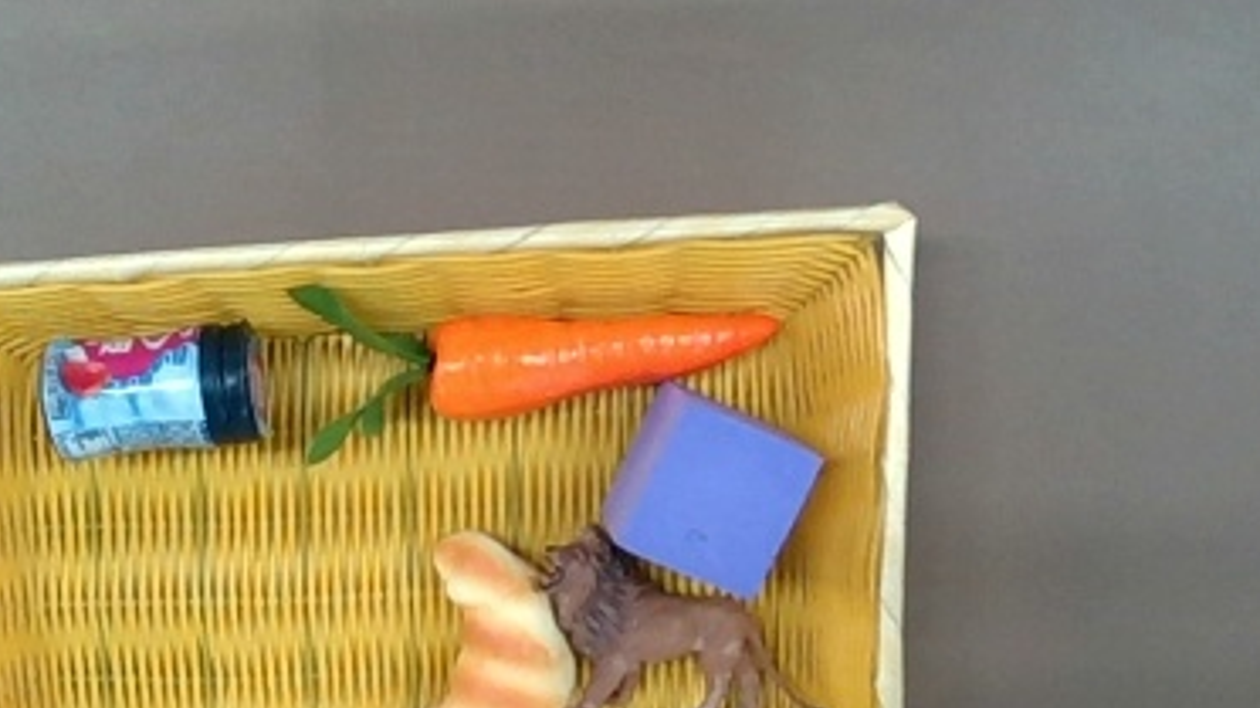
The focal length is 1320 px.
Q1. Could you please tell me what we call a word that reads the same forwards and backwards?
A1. A palindrome

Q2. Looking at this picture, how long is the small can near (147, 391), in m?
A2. It's 0.082 meters long.

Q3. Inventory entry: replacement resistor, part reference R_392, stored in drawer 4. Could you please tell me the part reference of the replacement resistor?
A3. The part reference of the replacement resistor is R_392.

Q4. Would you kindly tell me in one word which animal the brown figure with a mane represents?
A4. Lion

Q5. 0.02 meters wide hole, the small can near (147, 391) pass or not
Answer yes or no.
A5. No

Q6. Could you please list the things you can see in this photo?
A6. Basket, carrot, purple block, lion figure, bread-like toy, blue container

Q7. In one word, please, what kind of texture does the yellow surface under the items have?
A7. Woven

